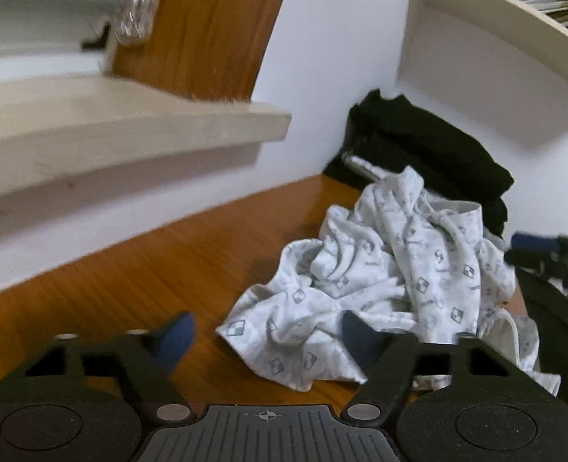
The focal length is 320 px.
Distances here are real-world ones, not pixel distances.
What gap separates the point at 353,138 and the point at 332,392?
494mm

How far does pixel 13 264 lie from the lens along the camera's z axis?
15.7 centimetres

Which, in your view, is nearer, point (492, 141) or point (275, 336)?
point (275, 336)

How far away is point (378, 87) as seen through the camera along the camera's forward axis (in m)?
0.634

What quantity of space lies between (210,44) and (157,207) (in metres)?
0.141

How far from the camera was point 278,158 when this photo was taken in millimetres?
417

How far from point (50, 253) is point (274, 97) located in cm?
27.1

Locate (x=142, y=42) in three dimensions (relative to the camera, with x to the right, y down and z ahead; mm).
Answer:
(-112, -152, 213)

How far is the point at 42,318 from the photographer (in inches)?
6.10

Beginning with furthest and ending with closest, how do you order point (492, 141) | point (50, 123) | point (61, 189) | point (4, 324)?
point (492, 141), point (61, 189), point (4, 324), point (50, 123)

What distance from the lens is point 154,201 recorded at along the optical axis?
258mm

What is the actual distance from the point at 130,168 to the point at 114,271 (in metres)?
0.077

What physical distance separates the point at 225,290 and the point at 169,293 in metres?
0.043

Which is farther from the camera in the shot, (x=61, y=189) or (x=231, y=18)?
(x=231, y=18)

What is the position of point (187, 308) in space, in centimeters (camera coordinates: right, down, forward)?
(-6.6, 5.3, 21.3)

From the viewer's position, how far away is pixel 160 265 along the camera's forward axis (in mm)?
239

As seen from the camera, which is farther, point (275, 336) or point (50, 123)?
point (275, 336)

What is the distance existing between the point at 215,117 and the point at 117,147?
79 mm

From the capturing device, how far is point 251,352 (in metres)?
0.188

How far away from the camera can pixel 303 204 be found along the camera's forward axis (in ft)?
1.409

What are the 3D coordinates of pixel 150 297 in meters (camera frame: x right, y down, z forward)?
(-0.091, 0.046, 0.208)

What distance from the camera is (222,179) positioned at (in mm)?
330

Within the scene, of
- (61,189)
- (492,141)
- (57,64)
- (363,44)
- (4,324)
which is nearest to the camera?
(4,324)
